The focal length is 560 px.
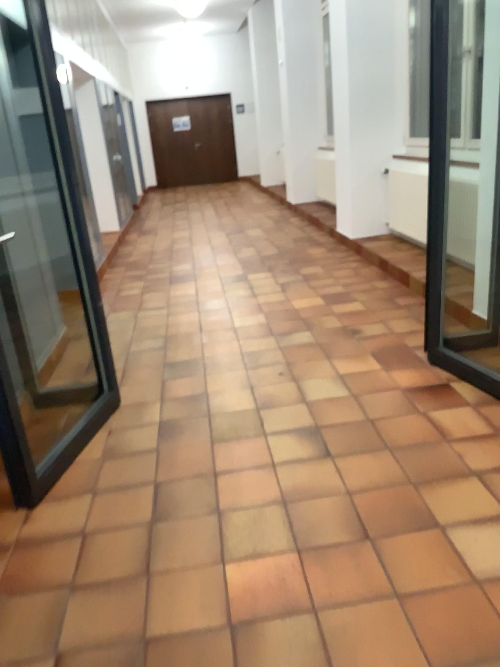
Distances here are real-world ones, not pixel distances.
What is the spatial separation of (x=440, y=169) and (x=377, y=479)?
1576mm

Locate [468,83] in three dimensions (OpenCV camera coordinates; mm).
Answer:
(1654, -1825, 4219)

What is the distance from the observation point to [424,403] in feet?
8.91

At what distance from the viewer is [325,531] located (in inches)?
76.3

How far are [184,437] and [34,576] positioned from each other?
92cm

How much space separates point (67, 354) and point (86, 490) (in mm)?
1467

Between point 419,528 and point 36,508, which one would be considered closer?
point 419,528

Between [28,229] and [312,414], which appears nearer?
[312,414]

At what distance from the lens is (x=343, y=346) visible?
3.49 metres

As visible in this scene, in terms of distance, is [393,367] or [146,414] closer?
[146,414]

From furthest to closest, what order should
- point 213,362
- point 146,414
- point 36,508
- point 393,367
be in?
point 213,362 > point 393,367 > point 146,414 > point 36,508

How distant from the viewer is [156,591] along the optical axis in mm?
1752

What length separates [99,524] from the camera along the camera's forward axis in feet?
6.85

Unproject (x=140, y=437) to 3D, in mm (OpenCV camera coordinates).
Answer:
(-513, 529, 2660)

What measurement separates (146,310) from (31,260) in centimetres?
156

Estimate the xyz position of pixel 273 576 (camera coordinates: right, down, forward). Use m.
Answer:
(0.08, 0.78, 1.76)

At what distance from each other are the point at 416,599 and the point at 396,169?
4.09 metres

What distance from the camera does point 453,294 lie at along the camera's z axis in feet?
13.2

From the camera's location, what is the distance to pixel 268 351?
11.6 ft

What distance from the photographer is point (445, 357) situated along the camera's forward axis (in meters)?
3.06

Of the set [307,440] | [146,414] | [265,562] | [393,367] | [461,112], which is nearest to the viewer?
[265,562]

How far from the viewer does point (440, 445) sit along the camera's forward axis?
7.74ft

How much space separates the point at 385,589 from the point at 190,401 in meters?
1.55
